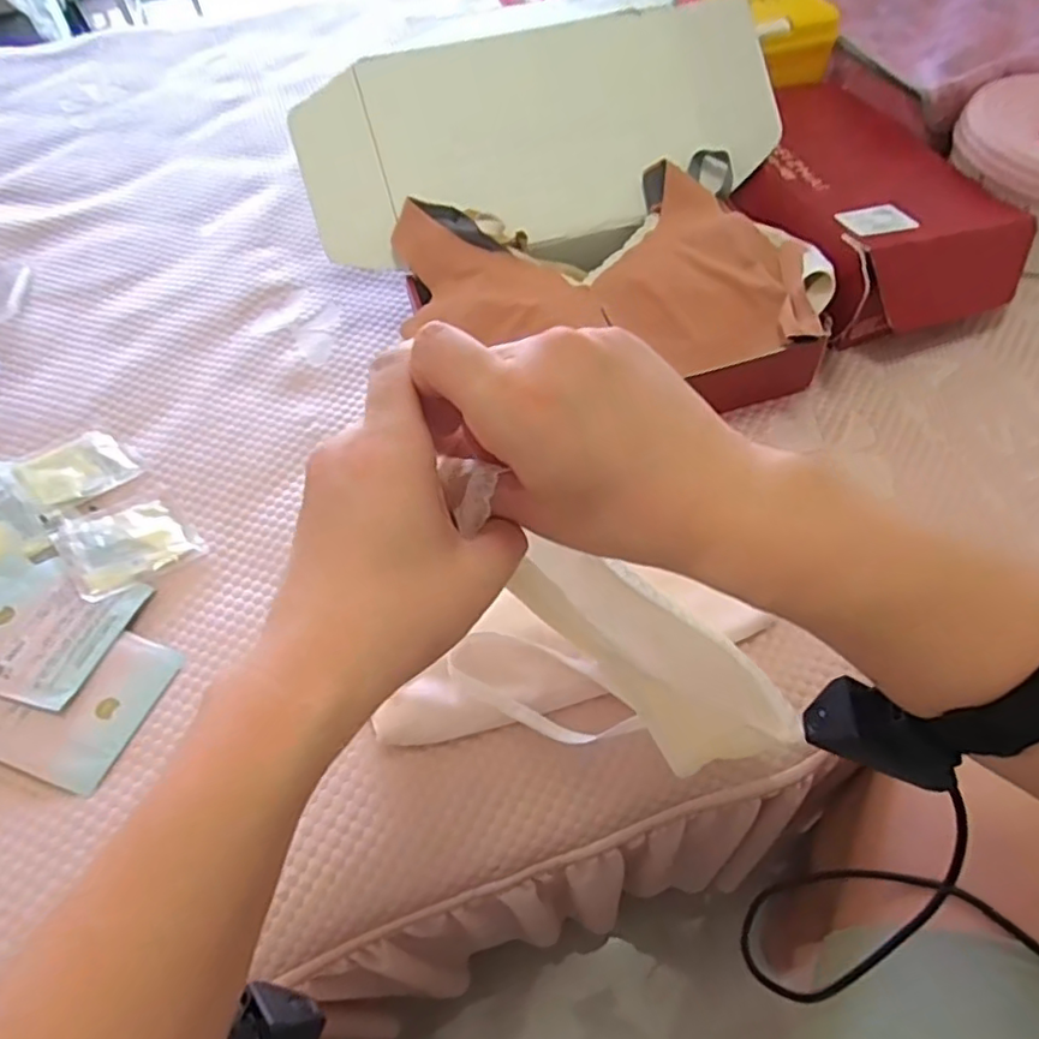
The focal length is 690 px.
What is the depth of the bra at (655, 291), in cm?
63.4
